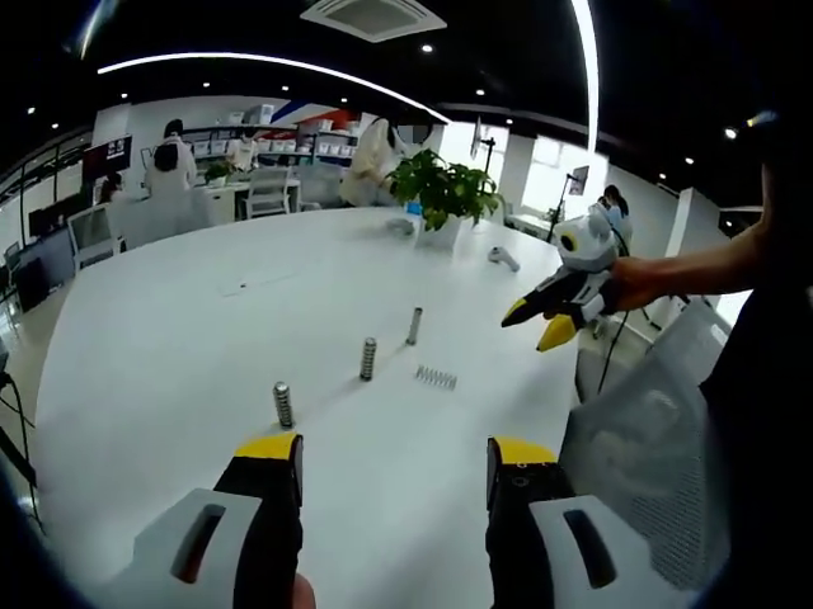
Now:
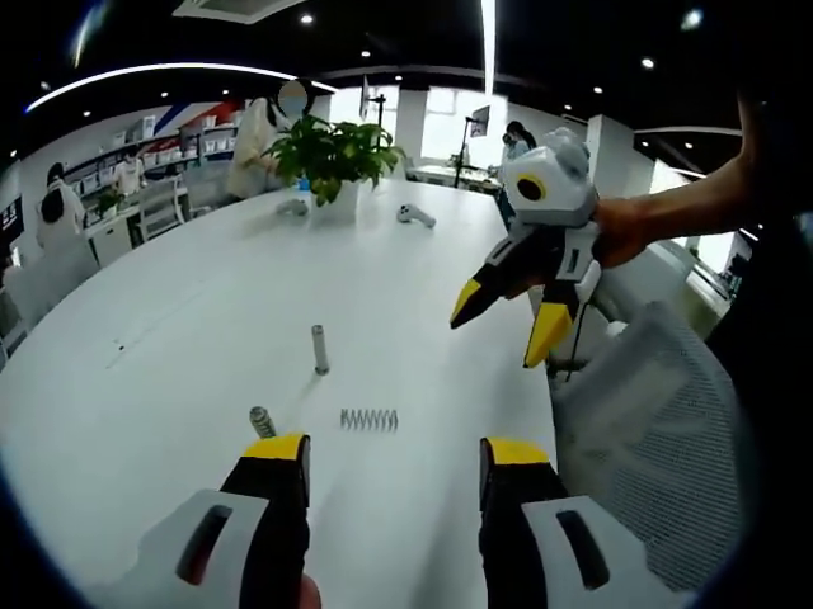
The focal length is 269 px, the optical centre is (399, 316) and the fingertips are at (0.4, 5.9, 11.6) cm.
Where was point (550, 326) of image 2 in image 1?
[554, 327]
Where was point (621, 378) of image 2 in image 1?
[625, 399]
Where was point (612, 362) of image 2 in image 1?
[621, 387]
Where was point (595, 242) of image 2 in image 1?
[603, 284]
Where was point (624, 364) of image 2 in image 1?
[631, 391]
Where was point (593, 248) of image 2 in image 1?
[602, 287]
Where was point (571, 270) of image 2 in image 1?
[581, 298]
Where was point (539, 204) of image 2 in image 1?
[572, 254]
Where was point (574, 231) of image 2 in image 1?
[593, 275]
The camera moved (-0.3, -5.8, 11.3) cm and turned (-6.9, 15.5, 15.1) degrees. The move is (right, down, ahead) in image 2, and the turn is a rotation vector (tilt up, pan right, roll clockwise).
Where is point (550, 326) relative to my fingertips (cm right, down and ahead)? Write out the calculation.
Match in image 1: (554, 327)
Lens distortion: too large to triangulate
Depth by eye ~ 16.0 cm
Right of the camera ~ 10.2 cm
Down from the camera ~ 0.7 cm
Offset = (right, down, depth) - fingertips = (10.2, 0.7, 16.0) - (0.4, 5.9, 11.6) = (9.8, -5.2, 4.4) cm
Between the fingers? no
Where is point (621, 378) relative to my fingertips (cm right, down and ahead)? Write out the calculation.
Match in image 1: (625, 399)
Lens distortion: too large to triangulate
Depth by eye ~ 19.6 cm
Right of the camera ~ 22.4 cm
Down from the camera ~ 6.3 cm
Offset = (right, down, depth) - fingertips = (22.4, 6.3, 19.6) - (0.4, 5.9, 11.6) = (22.0, 0.4, 8.0) cm
Between the fingers? no
